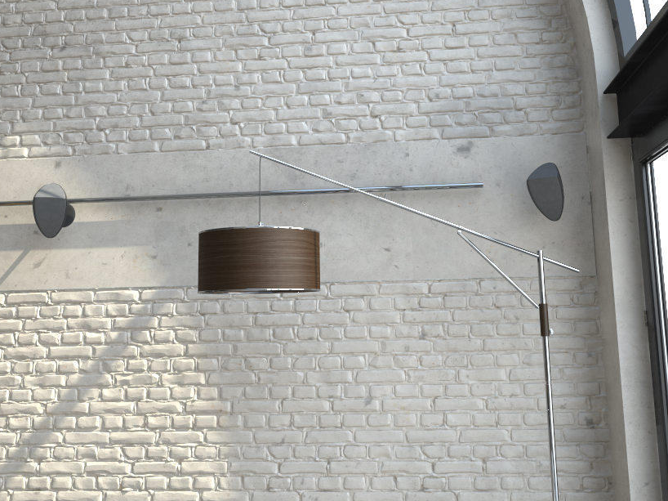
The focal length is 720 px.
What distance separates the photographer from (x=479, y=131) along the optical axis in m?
3.99

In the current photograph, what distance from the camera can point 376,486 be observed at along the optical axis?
3925 millimetres

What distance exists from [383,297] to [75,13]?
2554 mm

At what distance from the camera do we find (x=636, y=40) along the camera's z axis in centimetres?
348

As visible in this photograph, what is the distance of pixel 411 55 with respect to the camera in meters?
4.08

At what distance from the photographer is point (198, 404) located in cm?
409

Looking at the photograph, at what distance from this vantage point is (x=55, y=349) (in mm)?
4231

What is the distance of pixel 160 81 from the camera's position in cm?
427

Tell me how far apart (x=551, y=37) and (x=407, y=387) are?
2.11m

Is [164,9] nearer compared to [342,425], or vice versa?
[342,425]

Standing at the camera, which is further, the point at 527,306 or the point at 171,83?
the point at 171,83

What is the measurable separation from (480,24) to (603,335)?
1.85 meters

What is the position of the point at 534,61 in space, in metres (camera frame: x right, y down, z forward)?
(1.13, -1.06, 3.98)

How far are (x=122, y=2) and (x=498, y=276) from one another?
2776 millimetres

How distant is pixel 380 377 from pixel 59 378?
1.82 m

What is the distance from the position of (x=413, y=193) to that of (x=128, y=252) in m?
1.67

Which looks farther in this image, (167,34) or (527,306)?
(167,34)

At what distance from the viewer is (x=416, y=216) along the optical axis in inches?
158

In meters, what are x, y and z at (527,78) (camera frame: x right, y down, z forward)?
(1.09, -0.96, 3.97)

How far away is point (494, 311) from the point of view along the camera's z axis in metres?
3.91

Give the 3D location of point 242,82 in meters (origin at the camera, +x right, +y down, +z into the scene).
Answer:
(-0.54, -0.99, 4.21)
